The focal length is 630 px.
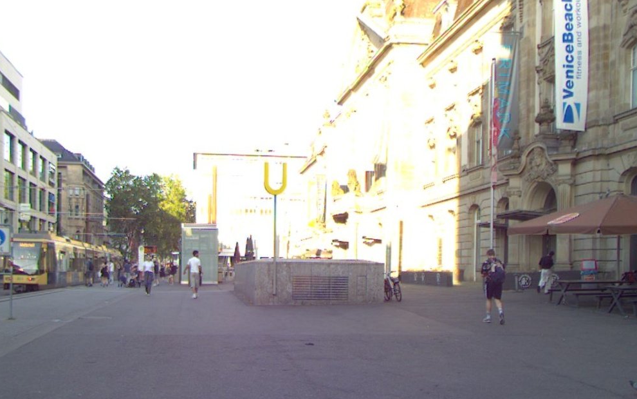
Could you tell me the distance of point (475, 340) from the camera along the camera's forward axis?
11830mm

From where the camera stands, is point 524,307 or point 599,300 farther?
point 599,300

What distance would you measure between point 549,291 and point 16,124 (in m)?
72.7

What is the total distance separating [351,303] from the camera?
19059 mm

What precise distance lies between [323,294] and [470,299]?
4.68 metres

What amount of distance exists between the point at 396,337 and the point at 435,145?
36577mm

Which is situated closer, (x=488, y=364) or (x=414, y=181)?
(x=488, y=364)

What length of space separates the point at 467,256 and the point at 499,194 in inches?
210

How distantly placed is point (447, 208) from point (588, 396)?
126 ft

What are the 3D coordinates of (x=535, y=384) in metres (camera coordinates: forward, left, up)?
(7.89, -2.66, -2.20)

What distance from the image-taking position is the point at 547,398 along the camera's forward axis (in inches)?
280

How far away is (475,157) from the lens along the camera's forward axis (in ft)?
138

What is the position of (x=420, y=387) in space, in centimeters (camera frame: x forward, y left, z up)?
(740, -120, -213)

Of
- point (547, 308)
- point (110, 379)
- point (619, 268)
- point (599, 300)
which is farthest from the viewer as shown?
point (619, 268)

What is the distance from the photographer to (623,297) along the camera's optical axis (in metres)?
20.9

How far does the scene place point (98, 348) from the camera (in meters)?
9.50

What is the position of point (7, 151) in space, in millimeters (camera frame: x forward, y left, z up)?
(75783, 38146, 5622)

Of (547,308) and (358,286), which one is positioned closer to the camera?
(547,308)

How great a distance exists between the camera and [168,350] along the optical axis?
9.53 meters

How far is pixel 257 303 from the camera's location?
61.1ft

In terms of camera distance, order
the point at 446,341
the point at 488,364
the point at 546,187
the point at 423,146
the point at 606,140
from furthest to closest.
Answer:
the point at 423,146
the point at 546,187
the point at 606,140
the point at 446,341
the point at 488,364

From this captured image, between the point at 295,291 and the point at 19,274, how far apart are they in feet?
61.1

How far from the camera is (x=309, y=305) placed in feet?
60.3
